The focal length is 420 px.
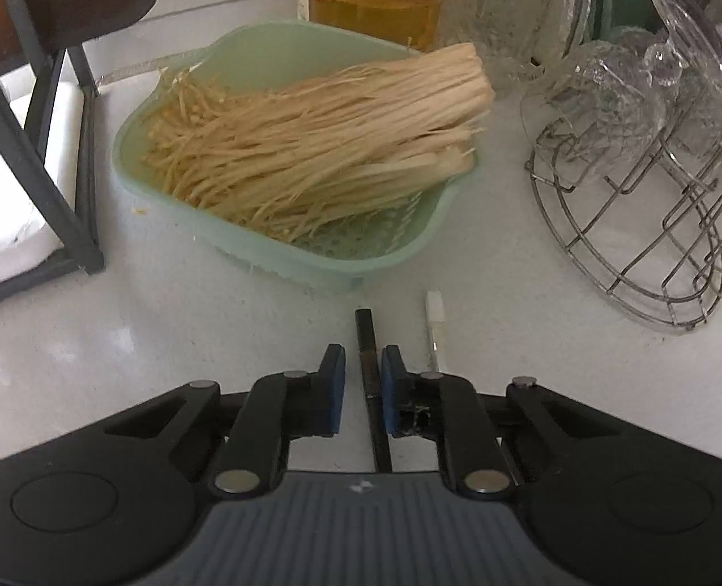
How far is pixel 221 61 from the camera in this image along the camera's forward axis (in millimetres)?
181

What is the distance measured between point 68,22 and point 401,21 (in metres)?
0.182

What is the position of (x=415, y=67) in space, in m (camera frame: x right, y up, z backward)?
(0.020, 0.083, -0.140)

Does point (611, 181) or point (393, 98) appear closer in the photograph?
point (393, 98)

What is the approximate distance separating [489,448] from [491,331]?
12.8 centimetres

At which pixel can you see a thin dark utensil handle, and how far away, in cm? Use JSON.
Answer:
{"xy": [366, 337], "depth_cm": 18.2}

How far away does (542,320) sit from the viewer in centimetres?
19.7

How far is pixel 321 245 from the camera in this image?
18.7cm

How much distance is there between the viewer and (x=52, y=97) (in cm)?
14.5

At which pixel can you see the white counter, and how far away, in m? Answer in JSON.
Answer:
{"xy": [166, 320], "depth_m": 0.179}

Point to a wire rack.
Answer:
(648, 262)

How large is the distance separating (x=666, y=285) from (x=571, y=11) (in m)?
0.173

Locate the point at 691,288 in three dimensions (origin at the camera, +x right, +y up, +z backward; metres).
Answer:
(0.213, -0.002, -0.214)

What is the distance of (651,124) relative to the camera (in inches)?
6.41

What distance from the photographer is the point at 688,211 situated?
9.22 inches

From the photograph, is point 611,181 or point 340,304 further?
point 611,181

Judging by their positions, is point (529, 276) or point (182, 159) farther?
point (529, 276)

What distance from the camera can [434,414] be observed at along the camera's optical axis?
96mm

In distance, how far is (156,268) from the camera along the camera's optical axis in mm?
190

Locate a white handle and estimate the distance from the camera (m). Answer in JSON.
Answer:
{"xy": [434, 318], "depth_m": 0.188}

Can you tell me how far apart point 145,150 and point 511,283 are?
0.180 meters
